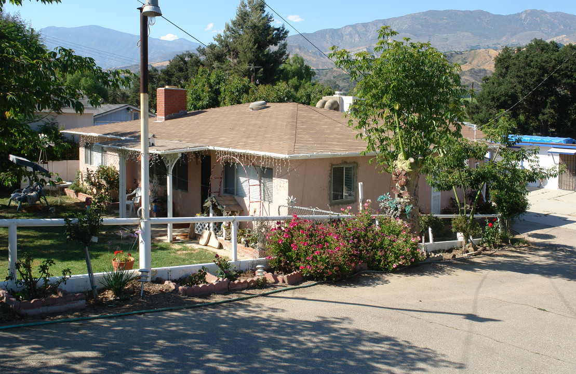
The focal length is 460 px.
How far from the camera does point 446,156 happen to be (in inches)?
448

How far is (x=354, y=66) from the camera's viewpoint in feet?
33.6

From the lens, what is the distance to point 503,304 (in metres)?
7.55

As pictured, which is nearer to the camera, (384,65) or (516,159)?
(384,65)

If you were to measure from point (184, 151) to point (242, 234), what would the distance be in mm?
2858

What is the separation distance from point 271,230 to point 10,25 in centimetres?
675

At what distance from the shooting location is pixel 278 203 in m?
11.3

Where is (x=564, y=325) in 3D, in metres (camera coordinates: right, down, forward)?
(4.06, 2.04, 6.69)

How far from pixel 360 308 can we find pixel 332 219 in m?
2.98

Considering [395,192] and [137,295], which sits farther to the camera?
[395,192]

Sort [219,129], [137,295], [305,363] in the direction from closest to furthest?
[305,363] → [137,295] → [219,129]

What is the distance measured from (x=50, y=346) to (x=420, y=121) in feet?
26.2

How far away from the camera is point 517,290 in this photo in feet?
28.2

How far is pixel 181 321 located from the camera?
563cm

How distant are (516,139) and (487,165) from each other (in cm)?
124

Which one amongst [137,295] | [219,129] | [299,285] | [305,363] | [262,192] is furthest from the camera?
[219,129]

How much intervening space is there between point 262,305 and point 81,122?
25.8 metres

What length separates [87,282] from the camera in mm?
6348

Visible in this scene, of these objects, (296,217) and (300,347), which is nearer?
(300,347)

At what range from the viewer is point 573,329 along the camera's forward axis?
6559 millimetres

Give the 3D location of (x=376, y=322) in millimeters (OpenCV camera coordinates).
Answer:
(1196, 1839, 6168)

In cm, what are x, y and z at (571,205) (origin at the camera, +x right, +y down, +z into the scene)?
(1360, 91, 2184)

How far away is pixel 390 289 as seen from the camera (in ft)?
25.8
